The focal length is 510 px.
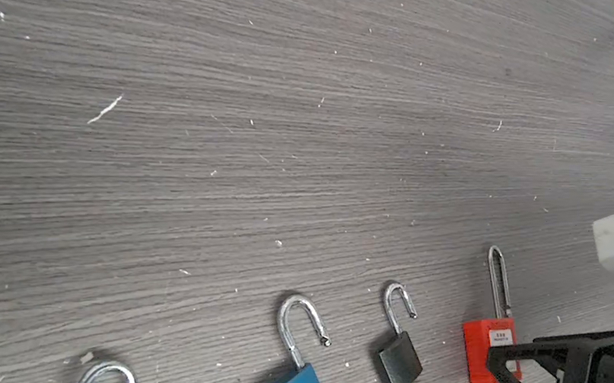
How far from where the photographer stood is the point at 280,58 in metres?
0.35

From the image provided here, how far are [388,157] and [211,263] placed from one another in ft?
0.53

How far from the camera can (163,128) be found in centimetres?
28.8

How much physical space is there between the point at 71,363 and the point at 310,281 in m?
0.14

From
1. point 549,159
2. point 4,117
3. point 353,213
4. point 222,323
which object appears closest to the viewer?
point 4,117

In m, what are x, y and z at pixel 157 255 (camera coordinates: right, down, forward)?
(-0.076, 0.032, 0.266)

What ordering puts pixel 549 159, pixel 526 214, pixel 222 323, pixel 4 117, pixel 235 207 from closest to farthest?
pixel 4 117 → pixel 222 323 → pixel 235 207 → pixel 526 214 → pixel 549 159

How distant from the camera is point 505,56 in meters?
0.51

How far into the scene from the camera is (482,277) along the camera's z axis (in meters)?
0.40

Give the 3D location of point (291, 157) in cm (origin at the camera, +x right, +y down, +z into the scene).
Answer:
(-0.9, -1.8, 33.1)

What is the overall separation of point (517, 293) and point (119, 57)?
1.134ft

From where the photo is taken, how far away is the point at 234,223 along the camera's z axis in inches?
11.62

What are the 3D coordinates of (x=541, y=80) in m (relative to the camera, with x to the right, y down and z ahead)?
(0.244, -0.104, 0.539)

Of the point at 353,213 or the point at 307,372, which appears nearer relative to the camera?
the point at 307,372

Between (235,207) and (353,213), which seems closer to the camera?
(235,207)

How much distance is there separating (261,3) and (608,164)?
1.460 feet

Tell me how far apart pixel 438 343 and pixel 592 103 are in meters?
0.38

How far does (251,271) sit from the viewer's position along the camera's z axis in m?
0.29

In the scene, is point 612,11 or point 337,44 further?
point 612,11

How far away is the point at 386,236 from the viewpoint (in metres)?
0.36

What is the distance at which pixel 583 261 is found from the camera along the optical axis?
498 mm

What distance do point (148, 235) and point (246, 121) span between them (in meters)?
0.09

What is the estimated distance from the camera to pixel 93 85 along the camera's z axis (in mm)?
274
